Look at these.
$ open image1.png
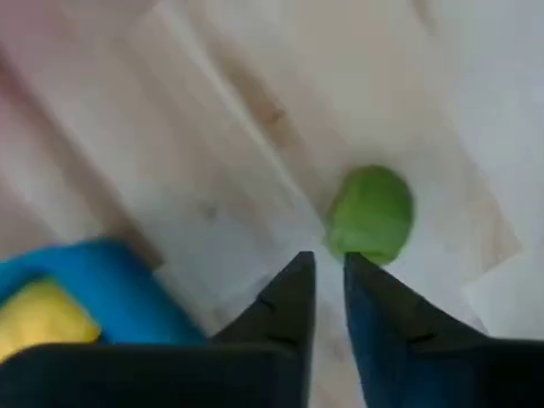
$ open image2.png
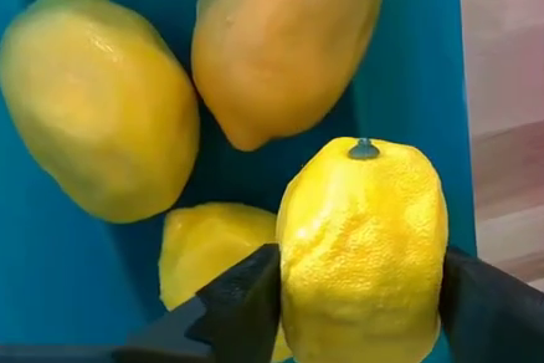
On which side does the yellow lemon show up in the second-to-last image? left
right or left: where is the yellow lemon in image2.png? right
